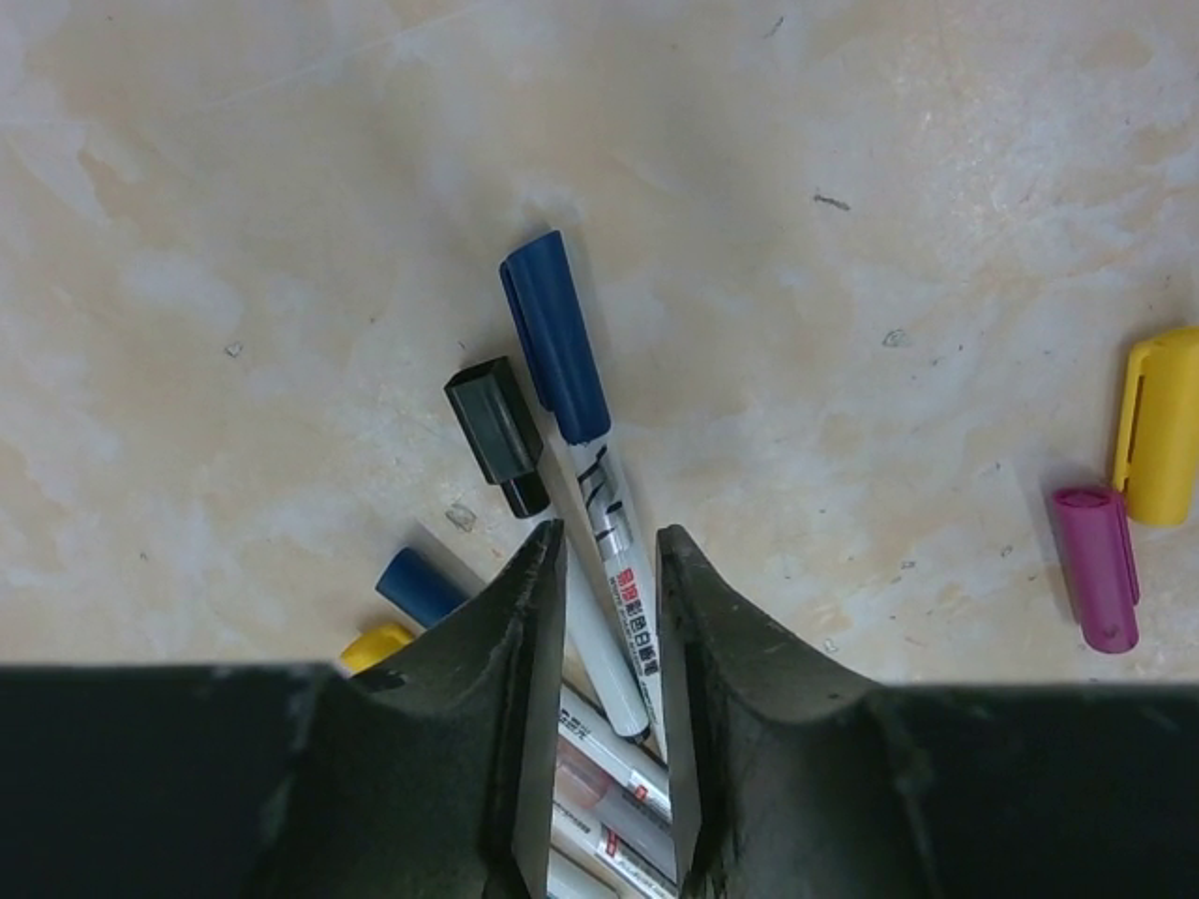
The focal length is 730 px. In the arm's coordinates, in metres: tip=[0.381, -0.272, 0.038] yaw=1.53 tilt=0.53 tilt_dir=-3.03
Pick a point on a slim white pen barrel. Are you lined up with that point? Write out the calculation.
Slim white pen barrel: at (596, 463)
Going straight down, the gripper lands at: (619, 519)
Offset right in the picture ≈ -0.005 m
Offset up in the picture ≈ 0.014 m
Picture right, in the arm's axes = (cos(yaw), sin(yaw)) = (cos(1.53), sin(1.53)) = (0.041, 0.999)
Picture up, in the arm's axes = (-sin(yaw), cos(yaw)) = (-0.999, 0.041)
Move = offset right · picture right + offset up · picture up = -0.005 · (0.041, 0.999) + 0.014 · (-0.999, 0.041) = (-0.014, -0.004) m
Target = tip + move = (0.381, -0.272) + (-0.014, -0.004) = (0.367, -0.276) m
Length of the move = √((-0.014)² + (-0.004)²) = 0.015 m
Lined up (within 0.02 m)? 0.015 < 0.02, so yes
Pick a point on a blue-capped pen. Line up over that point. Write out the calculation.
Blue-capped pen: at (544, 300)
Going straight down, the gripper lands at: (619, 519)
Offset right in the picture ≈ -0.014 m
Offset up in the picture ≈ 0.047 m
Picture right, in the arm's axes = (cos(yaw), sin(yaw)) = (cos(1.53), sin(1.53)) = (0.041, 0.999)
Picture up, in the arm's axes = (-sin(yaw), cos(yaw)) = (-0.999, 0.041)
Move = offset right · picture right + offset up · picture up = -0.014 · (0.041, 0.999) + 0.047 · (-0.999, 0.041) = (-0.048, -0.012) m
Target = tip + move = (0.381, -0.272) + (-0.048, -0.012) = (0.333, -0.284) m
Length of the move = √((-0.048)² + (-0.012)²) = 0.049 m
Lined up already (within 0.02 m)? 0.049 ≥ 0.02, so no
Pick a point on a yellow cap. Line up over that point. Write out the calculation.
Yellow cap: at (1158, 416)
Going straight down, the gripper lands at: (619, 519)
Offset right in the picture ≈ 0.108 m
Offset up in the picture ≈ 0.024 m
Picture right, in the arm's axes = (cos(yaw), sin(yaw)) = (cos(1.53), sin(1.53)) = (0.041, 0.999)
Picture up, in the arm's axes = (-sin(yaw), cos(yaw)) = (-0.999, 0.041)
Move = offset right · picture right + offset up · picture up = 0.108 · (0.041, 0.999) + 0.024 · (-0.999, 0.041) = (-0.020, 0.109) m
Target = tip + move = (0.381, -0.272) + (-0.020, 0.109) = (0.361, -0.163) m
Length of the move = √((-0.020)² + 0.109²) = 0.111 m
Lined up already (within 0.02 m)? 0.111 ≥ 0.02, so no
